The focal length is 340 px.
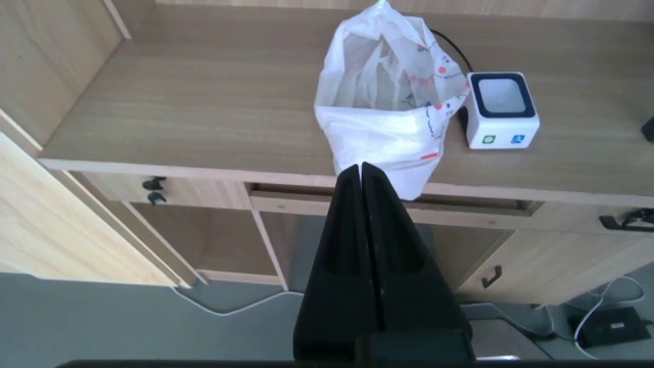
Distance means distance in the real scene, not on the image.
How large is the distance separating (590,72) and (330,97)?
1.461ft

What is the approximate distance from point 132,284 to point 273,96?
2.721 feet

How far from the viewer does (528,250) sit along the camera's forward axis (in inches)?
23.70

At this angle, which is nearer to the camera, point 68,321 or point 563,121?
point 563,121

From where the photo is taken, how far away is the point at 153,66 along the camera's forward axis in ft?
1.868

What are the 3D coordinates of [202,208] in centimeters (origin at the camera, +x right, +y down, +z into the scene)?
(-33.5, 5.2, 91.6)

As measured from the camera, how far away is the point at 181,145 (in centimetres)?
47.0

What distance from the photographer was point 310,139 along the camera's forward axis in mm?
474

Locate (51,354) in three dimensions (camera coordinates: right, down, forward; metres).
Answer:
(-0.747, 0.452, 0.908)

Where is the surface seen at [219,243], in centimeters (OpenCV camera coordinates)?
(-30.3, 15.7, 95.8)

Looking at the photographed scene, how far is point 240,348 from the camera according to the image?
2.999 feet

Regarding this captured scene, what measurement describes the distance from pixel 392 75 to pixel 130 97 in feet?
1.381

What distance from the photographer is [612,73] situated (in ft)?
1.813

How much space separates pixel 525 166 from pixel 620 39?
39.9 centimetres

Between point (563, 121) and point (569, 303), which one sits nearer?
point (563, 121)

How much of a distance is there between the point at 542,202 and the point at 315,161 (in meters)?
0.329

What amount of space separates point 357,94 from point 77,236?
62.4cm

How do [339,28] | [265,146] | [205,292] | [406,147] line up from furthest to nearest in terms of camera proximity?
[205,292], [339,28], [265,146], [406,147]

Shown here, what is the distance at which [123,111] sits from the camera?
0.509 m

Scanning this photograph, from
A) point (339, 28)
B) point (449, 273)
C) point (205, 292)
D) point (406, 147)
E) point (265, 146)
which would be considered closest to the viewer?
point (406, 147)

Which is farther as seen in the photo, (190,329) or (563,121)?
(190,329)

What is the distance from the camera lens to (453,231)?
0.866 metres

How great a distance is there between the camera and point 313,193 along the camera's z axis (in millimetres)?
530
